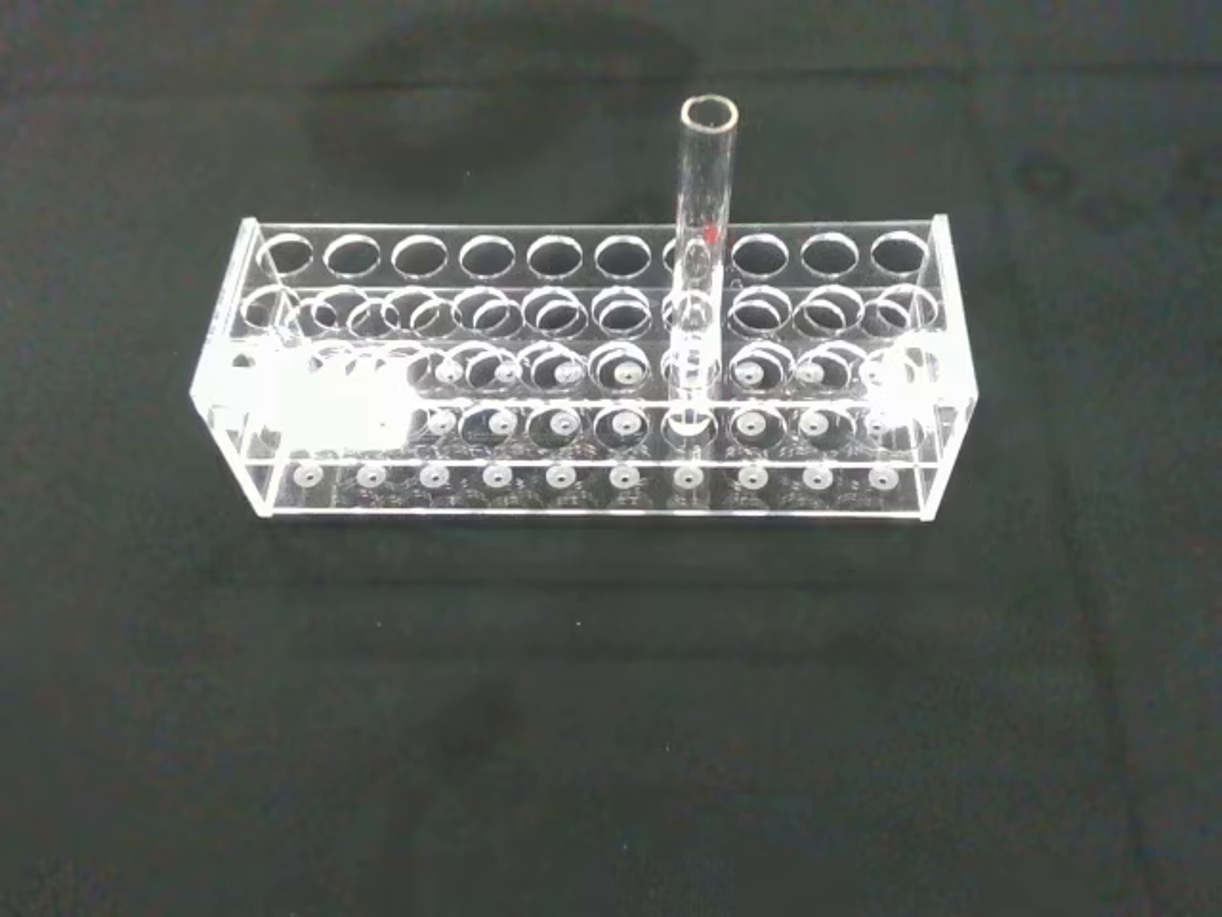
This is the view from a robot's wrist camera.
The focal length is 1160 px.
Find the true width of the tube at (711, 115). In centimeters, please. Answer in JSON.
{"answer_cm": 1.5}
How far does the camera sit from the tube at (711, 115)? In centimeters, please. Answer in JSON.
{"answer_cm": 33.2}
